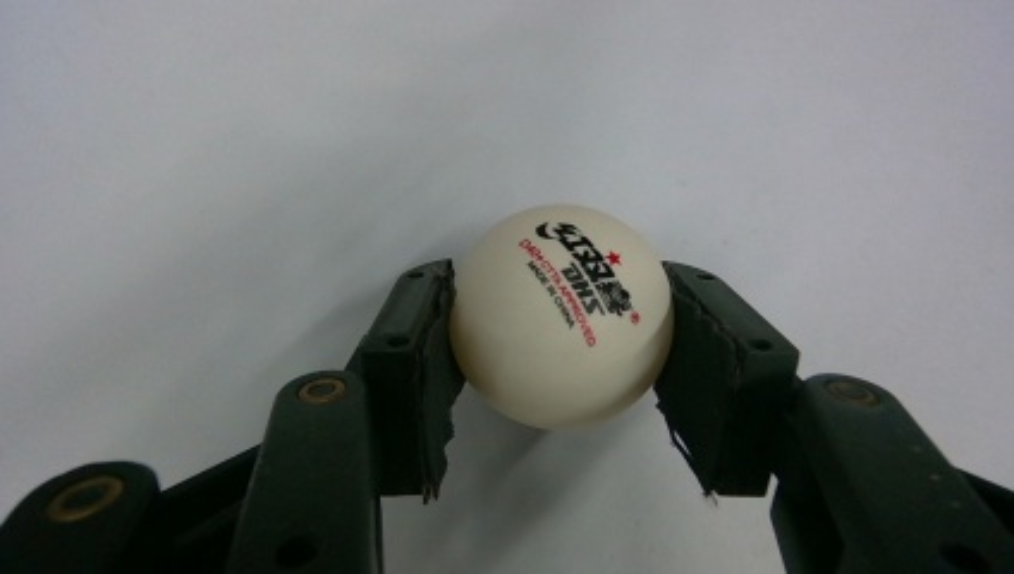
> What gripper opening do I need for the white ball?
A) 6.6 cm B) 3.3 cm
B
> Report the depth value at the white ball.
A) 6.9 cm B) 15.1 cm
A
